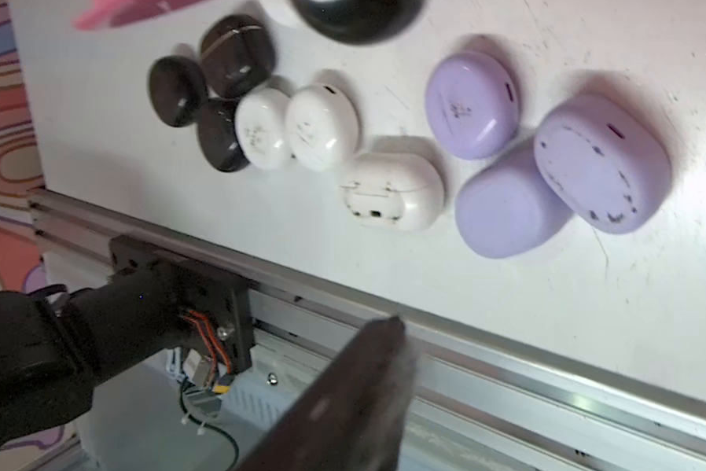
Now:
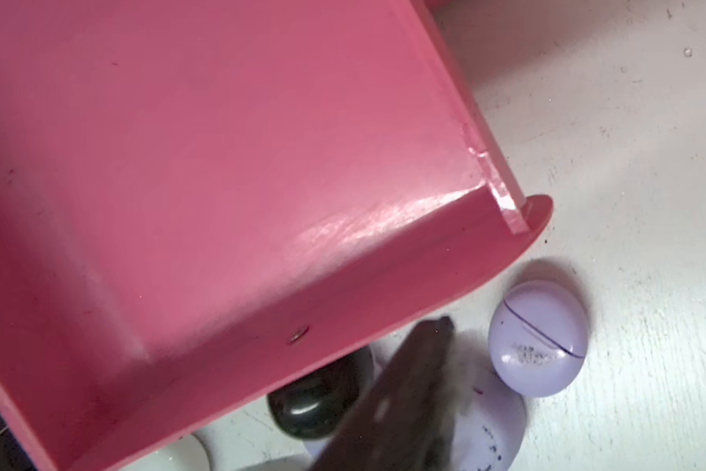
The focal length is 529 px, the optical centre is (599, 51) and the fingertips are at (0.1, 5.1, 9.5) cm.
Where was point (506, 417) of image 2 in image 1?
[645, 174]
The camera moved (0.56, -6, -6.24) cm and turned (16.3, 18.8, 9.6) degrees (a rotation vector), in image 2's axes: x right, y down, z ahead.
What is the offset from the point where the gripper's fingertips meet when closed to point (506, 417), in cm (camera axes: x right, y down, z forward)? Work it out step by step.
In image 1: (645, 174)
Lens distortion: small, but non-square pixels can throw off triangulation
Depth ≈ 25.9 cm
Right of the camera ≈ -4.5 cm
Down from the camera ≈ 16.7 cm
From the fingertips = (right, down, depth) - fingertips = (-4.5, 16.7, 25.9) - (0.1, 5.1, 9.5) = (-4.6, 11.6, 16.4) cm
Between the fingers? no
